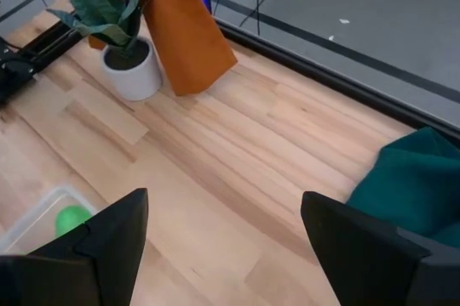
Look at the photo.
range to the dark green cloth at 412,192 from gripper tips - 364mm
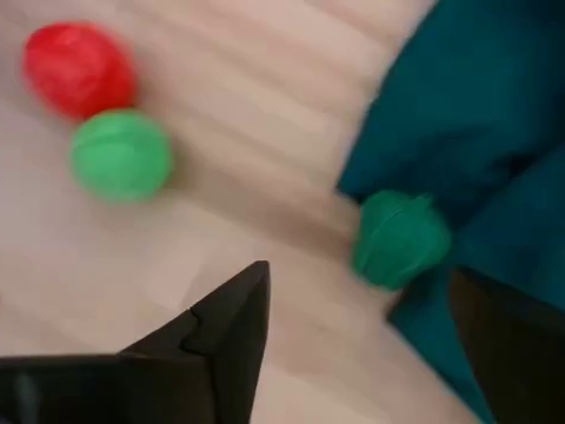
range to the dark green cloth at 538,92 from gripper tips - 177mm
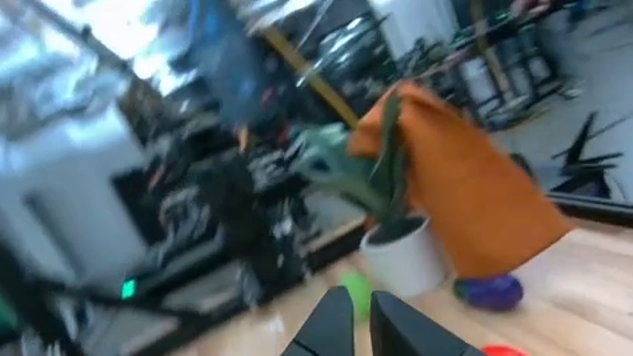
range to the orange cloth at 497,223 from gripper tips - 387mm
